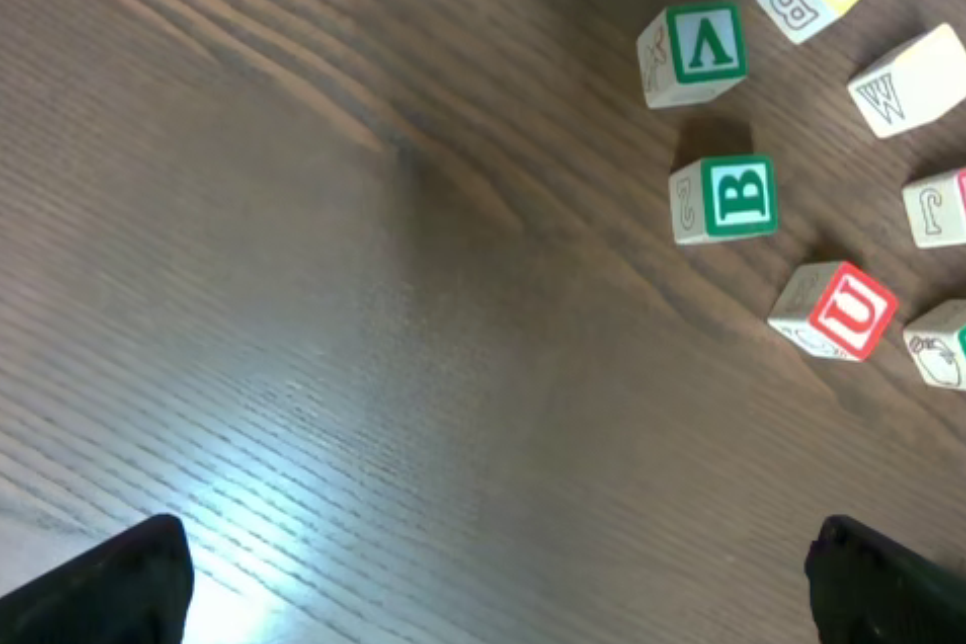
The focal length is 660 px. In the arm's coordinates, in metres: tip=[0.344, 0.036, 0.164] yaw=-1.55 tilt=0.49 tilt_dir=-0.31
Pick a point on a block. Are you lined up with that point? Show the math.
Block: at (835, 310)
Going straight down, the gripper lands at: (420, 408)
Error right in the image ≈ 0.160 m
Error up in the image ≈ 0.040 m
Image right, in the arm's axes = (cos(yaw), sin(yaw)) = (cos(-1.55), sin(-1.55)) = (0.021, -1.000)
Image up, in the arm's axes = (-sin(yaw), cos(yaw)) = (1.000, 0.021)
Move = error right × image right + error up × image up = 0.160 × (0.021, -1.000) + 0.040 × (1.000, 0.021) = (0.043, -0.159) m
New position = tip + move = (0.344, 0.036) + (0.043, -0.159) = (0.387, -0.123) m
Length of the move = √(0.043² + (-0.159)²) = 0.165 m
Lined up (within 0.02 m)? 0.165 ≥ 0.02, so no
